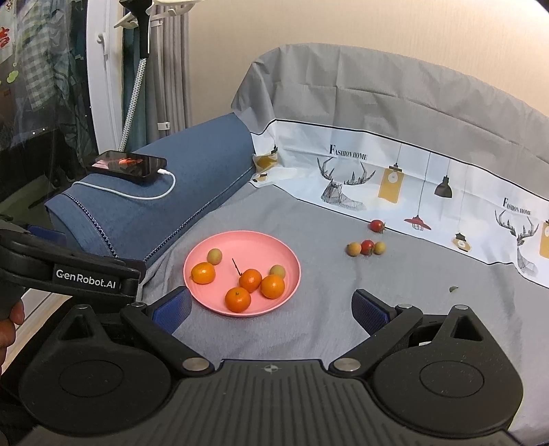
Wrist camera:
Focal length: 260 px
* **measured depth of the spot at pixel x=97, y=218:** 31.9 cm
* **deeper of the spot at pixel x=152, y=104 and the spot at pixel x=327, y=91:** The spot at pixel x=152, y=104
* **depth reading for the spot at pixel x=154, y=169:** 40.1 cm
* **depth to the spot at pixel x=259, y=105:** 72.9 cm
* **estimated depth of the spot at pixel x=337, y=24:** 66.4 cm
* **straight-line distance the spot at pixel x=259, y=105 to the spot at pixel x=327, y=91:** 21.2 cm
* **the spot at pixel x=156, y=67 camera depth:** 69.9 cm
